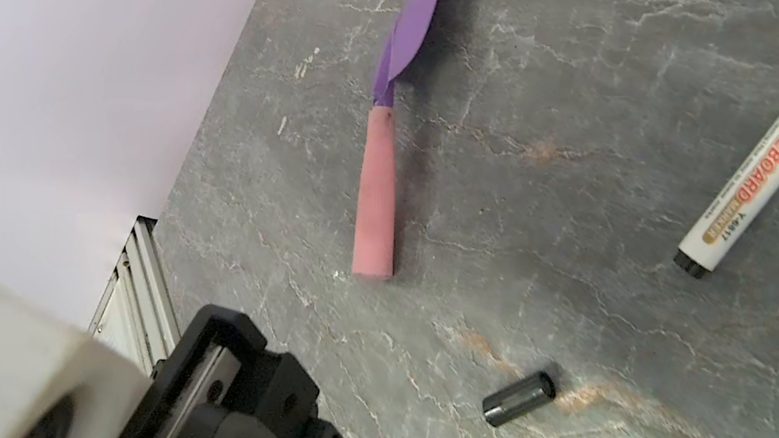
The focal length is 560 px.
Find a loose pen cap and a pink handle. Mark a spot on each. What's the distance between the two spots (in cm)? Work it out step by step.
Loose pen cap: pixel (520, 393), depth ≈ 25.6 cm
Pink handle: pixel (383, 140), depth ≈ 35.4 cm
Offset across the image ≈ 13.2 cm
Depth offset = 35.4 − 25.6 = 9.8 cm
Straight-line distance = √(offset across the image² + depth offset²) = √(13.2² + 9.8²) = 16.4 cm
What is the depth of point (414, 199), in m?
0.350
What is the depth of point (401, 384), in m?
0.324
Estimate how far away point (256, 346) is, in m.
0.159
